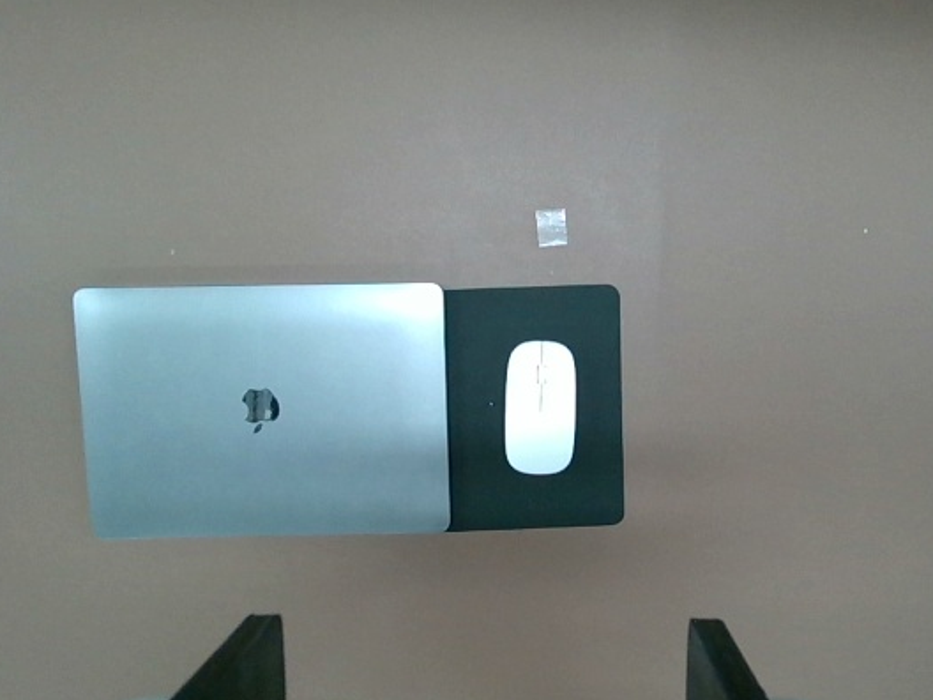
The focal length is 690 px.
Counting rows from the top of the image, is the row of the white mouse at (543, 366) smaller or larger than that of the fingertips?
smaller
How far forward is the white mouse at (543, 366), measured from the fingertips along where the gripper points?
41.8 centimeters
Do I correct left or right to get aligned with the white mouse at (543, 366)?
right
